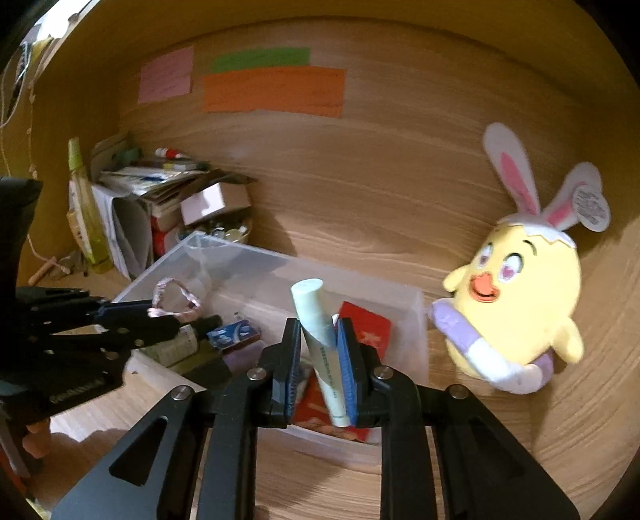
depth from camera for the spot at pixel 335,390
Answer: 11.0 cm.
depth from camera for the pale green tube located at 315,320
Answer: 11.2 cm.
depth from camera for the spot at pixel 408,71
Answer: 19.6 cm.
